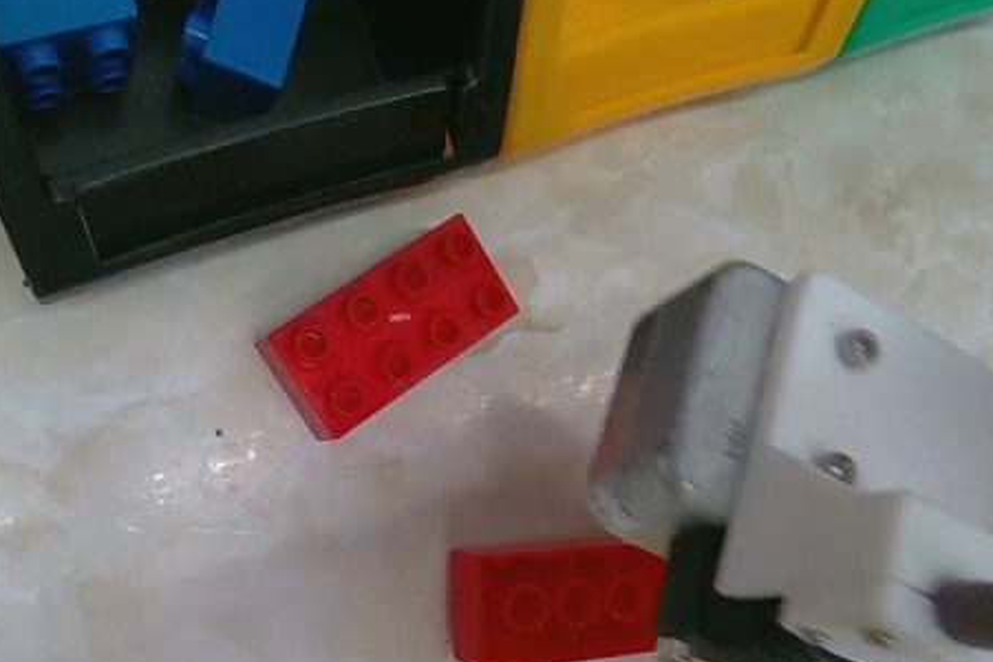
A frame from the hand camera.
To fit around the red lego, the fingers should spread 3 cm.
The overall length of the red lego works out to 7 cm.
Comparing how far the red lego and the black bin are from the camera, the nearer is the black bin.
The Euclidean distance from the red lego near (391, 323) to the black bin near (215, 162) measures 6 cm.
